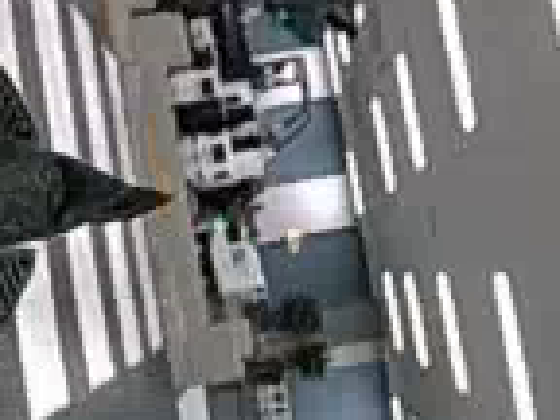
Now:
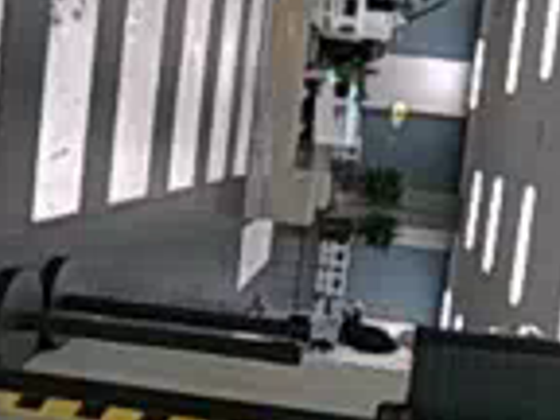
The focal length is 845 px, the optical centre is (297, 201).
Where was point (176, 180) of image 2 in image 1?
[97, 377]
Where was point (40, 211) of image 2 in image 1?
out of view
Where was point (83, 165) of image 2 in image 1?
out of view
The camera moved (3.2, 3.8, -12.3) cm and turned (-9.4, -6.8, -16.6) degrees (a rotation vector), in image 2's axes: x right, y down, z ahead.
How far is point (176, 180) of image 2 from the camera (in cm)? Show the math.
Match in image 1: (97, 377)
Lens distortion: small
Without the rotation = (97, 377) rotated by (9.4, 6.8, 16.6) degrees = (181, 188)
Parallax in y = 188 - 180 = 8 px, too small to triangulate
Depth by eye ~ 433.9 cm
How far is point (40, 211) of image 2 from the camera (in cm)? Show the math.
Match in image 1: out of view, so can't triangulate
Depth by eye ~ 263.3 cm
